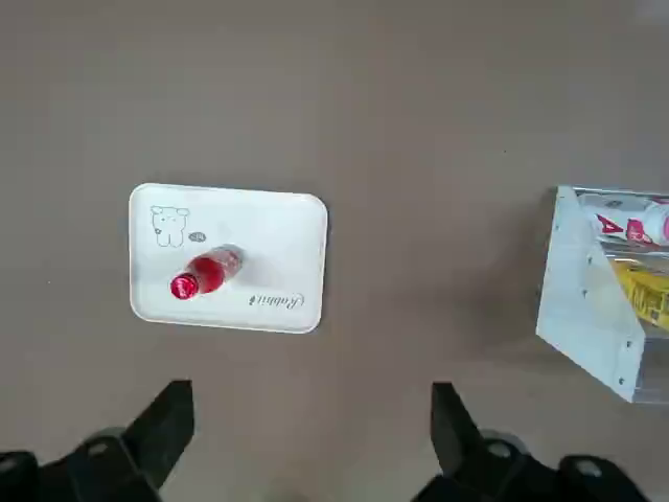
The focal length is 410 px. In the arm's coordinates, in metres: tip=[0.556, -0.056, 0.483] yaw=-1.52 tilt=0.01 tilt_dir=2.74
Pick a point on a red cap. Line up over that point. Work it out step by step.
Red cap: at (184, 284)
Spot straight below the gripper: (337, 247)
Error right in the image ≈ -0.172 m
Error up in the image ≈ -0.021 m
Image right, in the arm's axes = (cos(yaw), sin(yaw)) = (cos(-1.52), sin(-1.52)) = (0.051, -0.999)
Image up, in the arm's axes = (-sin(yaw), cos(yaw)) = (0.999, 0.051)
Move = error right × image right + error up × image up = -0.172 × (0.051, -0.999) + (-0.021) × (0.999, 0.051) = (-0.030, 0.171) m
Target = tip + move = (0.556, -0.056) + (-0.030, 0.171) = (0.526, 0.115) m
Distance to move = √((-0.030)² + 0.171²) = 0.174 m
Lined up already (within 0.02 m)? 0.174 ≥ 0.02, so no
